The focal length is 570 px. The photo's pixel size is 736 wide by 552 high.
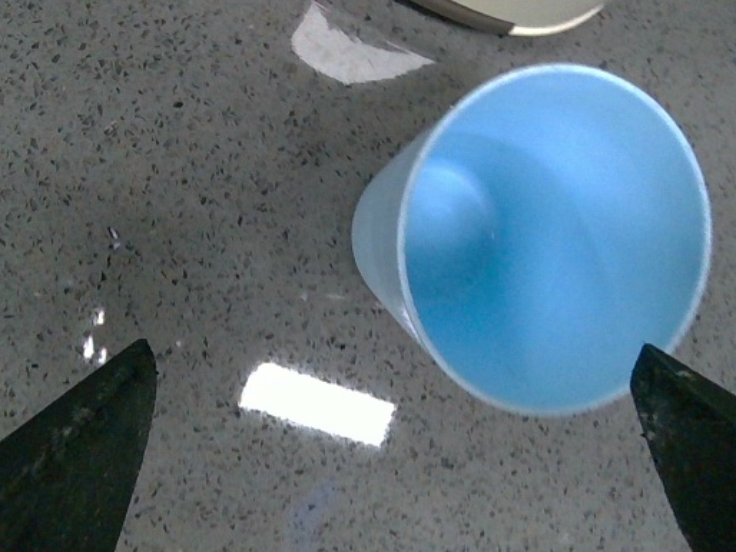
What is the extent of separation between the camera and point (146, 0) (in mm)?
174

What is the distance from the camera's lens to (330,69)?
19.2cm

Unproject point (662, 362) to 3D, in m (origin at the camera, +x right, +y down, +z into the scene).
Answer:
(0.049, 0.014, 0.098)

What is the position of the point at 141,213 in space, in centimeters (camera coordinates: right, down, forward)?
(-7.2, -2.0, 17.7)

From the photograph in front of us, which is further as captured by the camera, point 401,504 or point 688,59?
point 688,59

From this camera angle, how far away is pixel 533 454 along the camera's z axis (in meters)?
0.223

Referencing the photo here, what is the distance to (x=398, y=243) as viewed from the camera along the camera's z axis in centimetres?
11.5

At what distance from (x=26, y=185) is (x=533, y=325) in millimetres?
158

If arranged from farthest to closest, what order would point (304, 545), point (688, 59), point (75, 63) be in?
point (688, 59) > point (304, 545) > point (75, 63)

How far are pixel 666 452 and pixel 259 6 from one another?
0.556 ft

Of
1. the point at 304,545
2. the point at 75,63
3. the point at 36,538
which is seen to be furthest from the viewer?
the point at 304,545

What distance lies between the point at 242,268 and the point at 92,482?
114 mm

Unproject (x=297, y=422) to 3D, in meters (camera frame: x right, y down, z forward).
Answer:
(-0.024, 0.050, 0.196)

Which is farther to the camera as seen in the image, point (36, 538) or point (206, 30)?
point (206, 30)

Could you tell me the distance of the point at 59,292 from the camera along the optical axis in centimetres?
17.1

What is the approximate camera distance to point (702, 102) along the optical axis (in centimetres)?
23.7

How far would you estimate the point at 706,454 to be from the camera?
0.086 metres

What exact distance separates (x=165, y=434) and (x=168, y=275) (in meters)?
0.052

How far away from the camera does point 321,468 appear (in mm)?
199

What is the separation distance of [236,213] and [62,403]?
11.3 centimetres

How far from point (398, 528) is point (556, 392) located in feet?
0.336

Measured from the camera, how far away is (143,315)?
0.179 metres

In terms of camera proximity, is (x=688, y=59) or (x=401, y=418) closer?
(x=401, y=418)
